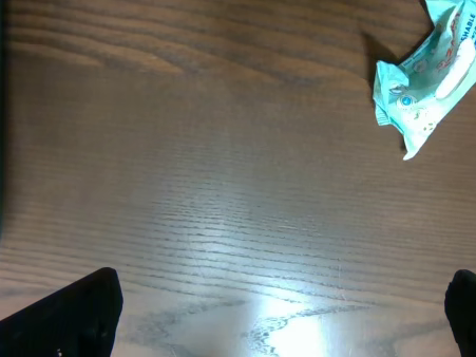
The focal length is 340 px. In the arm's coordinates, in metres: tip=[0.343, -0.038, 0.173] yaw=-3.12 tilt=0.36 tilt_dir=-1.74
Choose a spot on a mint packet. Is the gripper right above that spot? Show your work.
Mint packet: at (420, 88)
Going straight down, the gripper lands at: (264, 186)
Error right in the picture: about 0.109 m
Error up in the picture: about 0.076 m
Picture right, in the arm's axes = (cos(yaw), sin(yaw)) = (cos(-3.12), sin(-3.12)) = (-1.000, -0.022)
Picture up, in the arm's axes = (-sin(yaw), cos(yaw)) = (0.022, -1.000)
Move = error right * picture right + error up * picture up = 0.109 * (-1.000, -0.022) + 0.076 * (0.022, -1.000) = (-0.107, -0.078) m
Target = tip + move = (0.343, -0.038) + (-0.107, -0.078) = (0.236, -0.116) m
Length of the move = sqrt((-0.107)^2 + (-0.078)^2) = 0.132 m
Lined up (within 0.02 m)? 0.132 >= 0.02, so no
